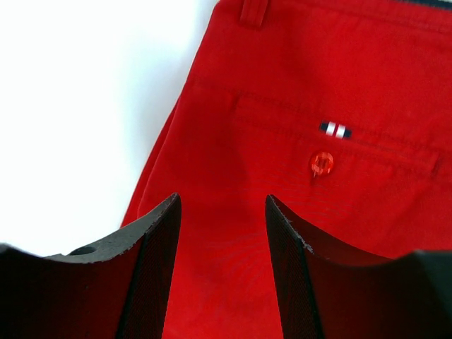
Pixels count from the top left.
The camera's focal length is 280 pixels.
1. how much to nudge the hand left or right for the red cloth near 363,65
For the red cloth near 363,65: 8.3 cm to the right.
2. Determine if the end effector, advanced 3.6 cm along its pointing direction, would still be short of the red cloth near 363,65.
Yes.
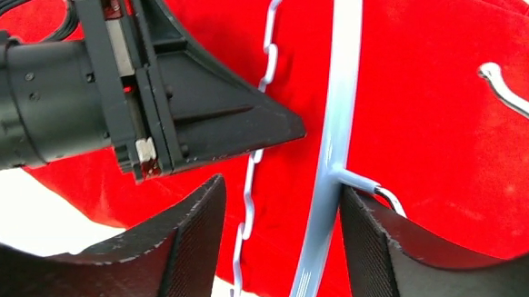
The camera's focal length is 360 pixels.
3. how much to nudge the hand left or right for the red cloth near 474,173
For the red cloth near 474,173: 10.4 cm to the right.
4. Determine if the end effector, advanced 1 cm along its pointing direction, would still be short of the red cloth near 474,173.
Yes.
